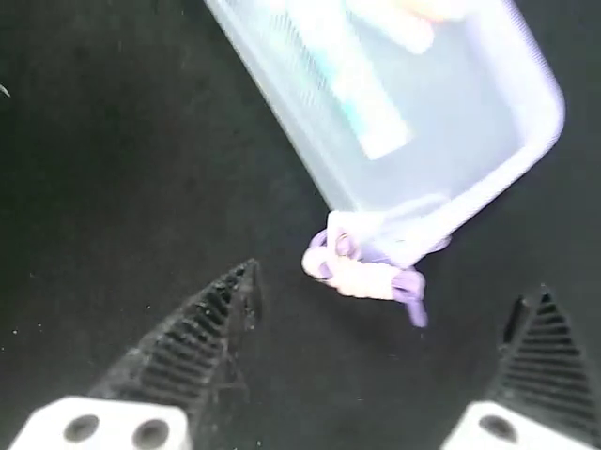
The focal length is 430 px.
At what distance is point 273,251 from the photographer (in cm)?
22.8

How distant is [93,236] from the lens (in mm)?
213

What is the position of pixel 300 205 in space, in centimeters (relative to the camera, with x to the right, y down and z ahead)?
(0.3, -0.8, 22.8)

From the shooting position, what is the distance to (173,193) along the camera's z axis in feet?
0.712

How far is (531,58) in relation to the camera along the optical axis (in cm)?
23.8

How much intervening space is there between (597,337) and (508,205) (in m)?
0.105

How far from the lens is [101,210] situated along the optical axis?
212 mm

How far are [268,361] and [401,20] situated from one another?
19.7cm

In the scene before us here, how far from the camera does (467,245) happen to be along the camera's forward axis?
245mm

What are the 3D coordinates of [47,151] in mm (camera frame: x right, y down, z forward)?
(-119, -33, 206)

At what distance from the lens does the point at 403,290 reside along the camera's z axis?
19.1cm

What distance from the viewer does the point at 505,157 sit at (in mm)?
241

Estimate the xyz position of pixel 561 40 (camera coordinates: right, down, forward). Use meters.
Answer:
(0.150, -0.101, 0.241)

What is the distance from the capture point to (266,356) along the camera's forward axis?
231mm

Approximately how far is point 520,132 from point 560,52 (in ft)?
0.167

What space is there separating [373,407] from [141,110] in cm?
20.4

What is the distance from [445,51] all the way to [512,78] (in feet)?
0.135

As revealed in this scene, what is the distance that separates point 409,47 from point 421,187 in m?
0.075
